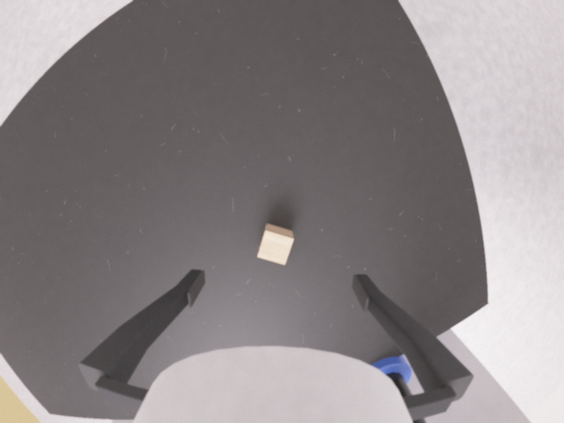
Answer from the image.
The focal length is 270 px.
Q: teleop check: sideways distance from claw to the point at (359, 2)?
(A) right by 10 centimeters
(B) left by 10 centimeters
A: (A)
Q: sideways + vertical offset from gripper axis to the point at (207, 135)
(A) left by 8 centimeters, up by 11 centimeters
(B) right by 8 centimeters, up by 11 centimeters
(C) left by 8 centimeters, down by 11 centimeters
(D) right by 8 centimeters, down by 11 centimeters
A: (A)
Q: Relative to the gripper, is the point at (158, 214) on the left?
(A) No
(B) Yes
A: (B)
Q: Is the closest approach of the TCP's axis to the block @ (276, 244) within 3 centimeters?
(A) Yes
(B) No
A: (A)
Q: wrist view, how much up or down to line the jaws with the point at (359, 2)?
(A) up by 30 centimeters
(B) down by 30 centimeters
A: (A)
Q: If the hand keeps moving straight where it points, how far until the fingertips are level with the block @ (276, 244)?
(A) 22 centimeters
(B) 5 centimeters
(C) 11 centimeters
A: (C)
